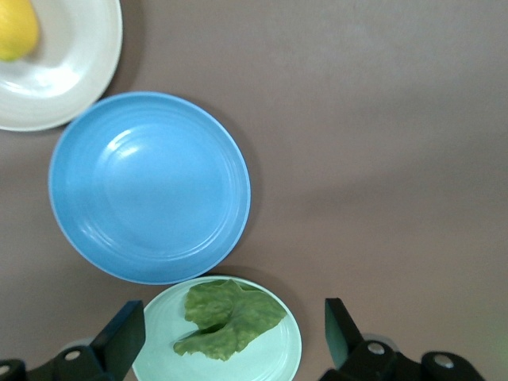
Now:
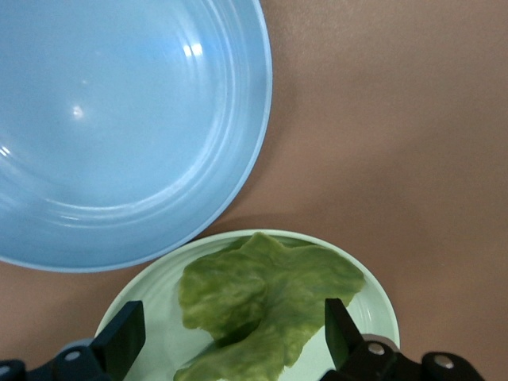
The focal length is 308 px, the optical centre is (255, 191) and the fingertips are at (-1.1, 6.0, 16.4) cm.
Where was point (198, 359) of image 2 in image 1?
[188, 338]
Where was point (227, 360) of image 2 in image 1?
[204, 341]
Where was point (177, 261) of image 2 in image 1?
[187, 284]
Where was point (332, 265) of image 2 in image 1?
[270, 301]
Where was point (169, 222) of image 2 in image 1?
[188, 264]
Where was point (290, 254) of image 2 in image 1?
[247, 292]
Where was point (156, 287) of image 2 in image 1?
[173, 295]
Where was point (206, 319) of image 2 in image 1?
[197, 317]
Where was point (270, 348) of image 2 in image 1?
[228, 340]
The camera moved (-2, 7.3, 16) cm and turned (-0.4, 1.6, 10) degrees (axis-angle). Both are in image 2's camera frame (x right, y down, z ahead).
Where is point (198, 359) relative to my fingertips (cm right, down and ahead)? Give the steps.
In image 1: (188, 338)
Lens distortion: small, but the parallax is too slight for a reliable depth
Depth ≈ 19.7 cm
Right of the camera ≈ -3.7 cm
Down from the camera ≈ 10.9 cm
From the fingertips = (right, down, depth) - fingertips = (-3.7, 10.9, 19.7) - (-1.1, 6.0, 16.4) = (-2.6, 4.9, 3.3) cm
Would the fingertips close on that exact spot? no
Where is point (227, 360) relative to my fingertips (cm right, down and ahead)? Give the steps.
In image 1: (204, 341)
Lens distortion: small, but the parallax is too slight for a reliable depth
Depth ≈ 19.2 cm
Right of the camera = (x - centre x) × depth / focal length = (227 - 255) × 19.2 / 308 = -1.7 cm
Down from the camera = (y - centre y) × depth / focal length = (360 - 191) × 19.2 / 308 = 10.5 cm
From the fingertips = (right, down, depth) - fingertips = (-1.7, 10.5, 19.2) - (-1.1, 6.0, 16.4) = (-0.6, 4.5, 2.8) cm
Would the fingertips close on that exact spot? no
